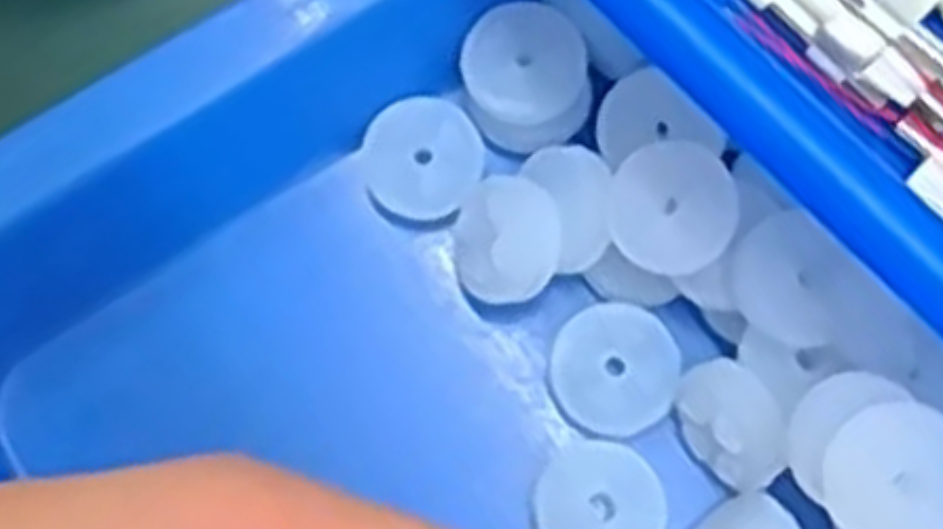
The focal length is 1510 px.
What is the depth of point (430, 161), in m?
0.259
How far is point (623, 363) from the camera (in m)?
0.246
